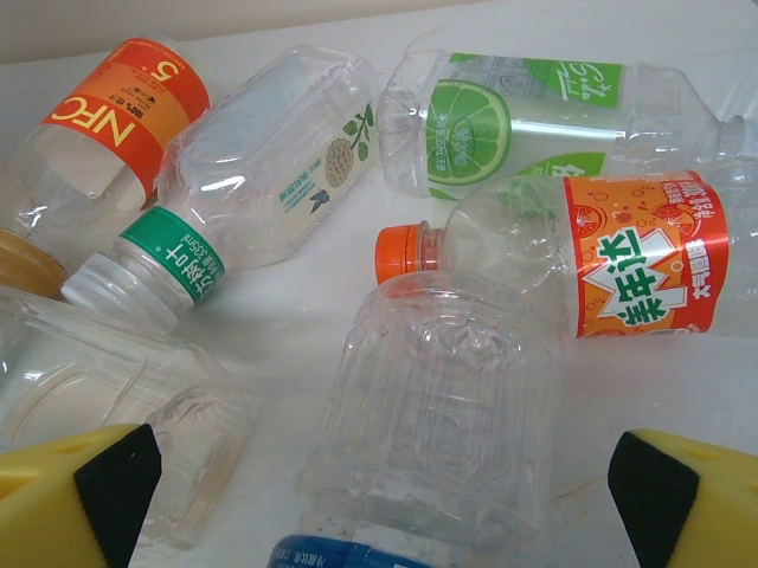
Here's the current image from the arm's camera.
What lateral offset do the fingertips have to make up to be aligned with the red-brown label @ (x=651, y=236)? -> Measured left/right from the fingertips, the red-brown label @ (x=651, y=236) sits 8.1 cm to the right.
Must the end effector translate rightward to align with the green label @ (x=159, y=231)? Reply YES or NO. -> NO
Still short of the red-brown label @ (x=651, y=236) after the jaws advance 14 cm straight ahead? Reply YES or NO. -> NO
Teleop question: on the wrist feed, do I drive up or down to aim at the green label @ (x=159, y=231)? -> In my own camera frame, to point at the green label @ (x=159, y=231) I have to go up.
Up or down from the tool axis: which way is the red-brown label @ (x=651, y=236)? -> To aim directly at the red-brown label @ (x=651, y=236), the end effector must shift, in its own frame, up.
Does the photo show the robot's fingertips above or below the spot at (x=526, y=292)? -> The robot's fingertips appear below the spot at (x=526, y=292) in the photo.
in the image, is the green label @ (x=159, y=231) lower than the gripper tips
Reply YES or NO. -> NO.
